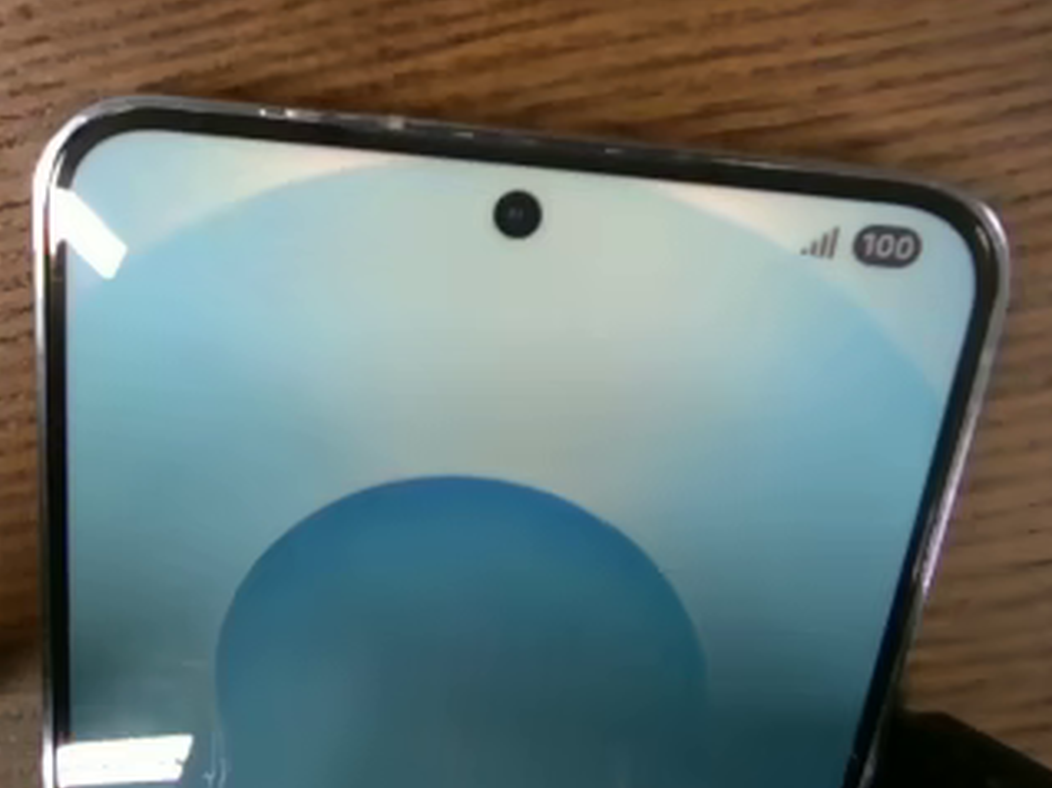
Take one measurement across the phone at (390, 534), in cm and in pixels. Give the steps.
True size ≈ 7.5 cm
Endpoints: (51, 534), (937, 534)
Apparent size = 937 - 51 = 886 px
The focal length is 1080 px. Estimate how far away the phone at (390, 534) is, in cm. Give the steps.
Distance = focal length * true size / apparent size = 1080 * 7.5 / 886 = 9.1 cm
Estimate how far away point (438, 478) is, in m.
0.089
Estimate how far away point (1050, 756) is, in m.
0.099
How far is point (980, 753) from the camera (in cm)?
8.4
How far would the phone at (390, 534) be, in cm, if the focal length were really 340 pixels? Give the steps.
Distance = focal length * true size / apparent size = 340 * 7.5 / 886 = 2.9 cm
